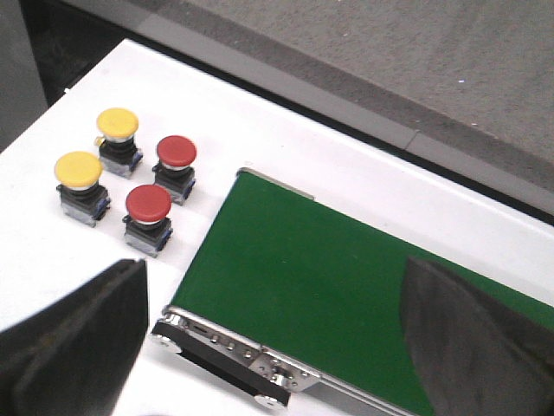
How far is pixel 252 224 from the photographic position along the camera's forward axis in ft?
1.263

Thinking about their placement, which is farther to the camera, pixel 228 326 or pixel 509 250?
pixel 509 250

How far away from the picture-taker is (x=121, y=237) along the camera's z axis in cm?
41.8

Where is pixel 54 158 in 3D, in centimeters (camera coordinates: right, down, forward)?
(-23.7, -3.2, 45.3)

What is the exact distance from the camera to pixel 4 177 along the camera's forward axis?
428mm

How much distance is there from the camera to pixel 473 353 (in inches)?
3.21

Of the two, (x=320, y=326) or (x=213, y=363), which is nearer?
(x=213, y=363)

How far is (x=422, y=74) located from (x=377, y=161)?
0.122 m

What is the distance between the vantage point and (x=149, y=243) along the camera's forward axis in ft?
1.290

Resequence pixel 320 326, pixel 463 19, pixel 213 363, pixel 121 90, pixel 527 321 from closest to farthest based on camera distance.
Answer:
1. pixel 527 321
2. pixel 213 363
3. pixel 320 326
4. pixel 121 90
5. pixel 463 19

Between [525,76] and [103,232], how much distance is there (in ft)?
1.881

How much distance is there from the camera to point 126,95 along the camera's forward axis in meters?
0.527

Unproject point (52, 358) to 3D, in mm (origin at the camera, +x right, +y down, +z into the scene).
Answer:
(-35, 26, 67)

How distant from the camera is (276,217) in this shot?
395 mm

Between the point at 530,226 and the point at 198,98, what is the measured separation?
466 mm

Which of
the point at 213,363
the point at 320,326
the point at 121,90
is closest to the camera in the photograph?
the point at 213,363

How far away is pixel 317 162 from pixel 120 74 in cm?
27.5

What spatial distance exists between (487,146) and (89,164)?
0.440 meters

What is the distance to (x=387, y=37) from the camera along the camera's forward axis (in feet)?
1.863

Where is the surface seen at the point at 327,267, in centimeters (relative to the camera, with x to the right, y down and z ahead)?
(4.5, 7.0, 38.0)

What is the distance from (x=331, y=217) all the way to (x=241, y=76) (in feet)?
0.875

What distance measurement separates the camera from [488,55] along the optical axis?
1.929 ft

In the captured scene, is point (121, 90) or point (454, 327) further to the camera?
point (121, 90)
